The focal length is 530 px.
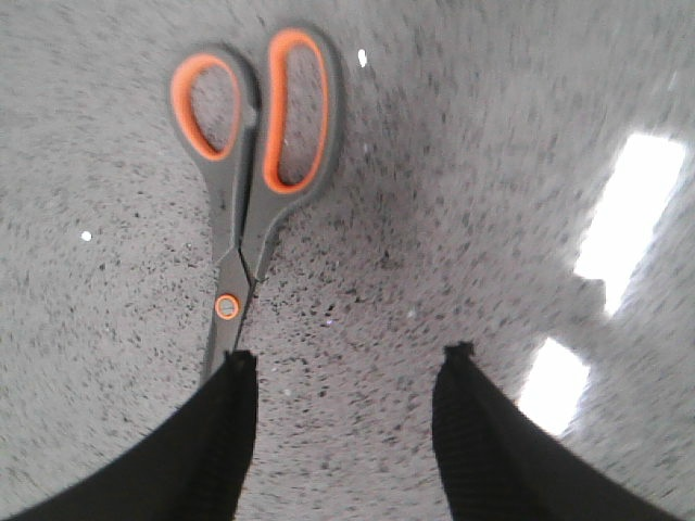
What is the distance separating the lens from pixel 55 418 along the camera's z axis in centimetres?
26.9

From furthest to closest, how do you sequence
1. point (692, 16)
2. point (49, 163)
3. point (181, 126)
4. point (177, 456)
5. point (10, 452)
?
point (10, 452)
point (49, 163)
point (181, 126)
point (692, 16)
point (177, 456)

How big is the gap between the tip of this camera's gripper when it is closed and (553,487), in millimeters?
54

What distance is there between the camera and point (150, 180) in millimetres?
244

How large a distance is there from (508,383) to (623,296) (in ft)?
0.173

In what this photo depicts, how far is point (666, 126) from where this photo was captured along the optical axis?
0.187 metres

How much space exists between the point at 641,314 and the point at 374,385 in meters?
0.104

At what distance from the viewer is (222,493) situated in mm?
89

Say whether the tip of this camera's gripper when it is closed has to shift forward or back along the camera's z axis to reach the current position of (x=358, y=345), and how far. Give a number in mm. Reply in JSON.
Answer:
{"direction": "forward", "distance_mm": 106}

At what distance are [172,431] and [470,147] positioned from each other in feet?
0.517

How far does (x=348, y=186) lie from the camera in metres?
0.219

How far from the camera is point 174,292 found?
0.245 metres

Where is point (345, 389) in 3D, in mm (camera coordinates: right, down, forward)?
(-1, 63, 226)

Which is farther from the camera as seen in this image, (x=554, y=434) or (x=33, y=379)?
(x=33, y=379)

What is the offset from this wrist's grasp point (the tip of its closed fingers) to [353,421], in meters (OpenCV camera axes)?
(0.003, 0.044, 0.110)

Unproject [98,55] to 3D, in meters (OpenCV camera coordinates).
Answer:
(-0.114, -0.083, 0.246)

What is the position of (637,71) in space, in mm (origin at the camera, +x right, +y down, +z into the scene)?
(101, -59, 189)

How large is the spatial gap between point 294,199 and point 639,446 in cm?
15.8

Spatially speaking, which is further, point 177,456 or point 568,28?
point 568,28

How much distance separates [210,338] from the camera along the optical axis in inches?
9.38

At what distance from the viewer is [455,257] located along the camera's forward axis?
20.9 cm

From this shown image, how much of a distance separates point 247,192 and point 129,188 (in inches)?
2.44

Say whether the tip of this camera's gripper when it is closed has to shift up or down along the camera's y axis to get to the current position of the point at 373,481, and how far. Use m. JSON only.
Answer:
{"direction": "down", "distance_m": 0.069}

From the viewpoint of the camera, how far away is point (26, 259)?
265 millimetres

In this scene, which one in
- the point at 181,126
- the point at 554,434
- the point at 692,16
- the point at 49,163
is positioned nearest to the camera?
the point at 692,16

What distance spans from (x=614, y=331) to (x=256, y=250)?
5.52 inches

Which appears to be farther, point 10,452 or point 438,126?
point 10,452
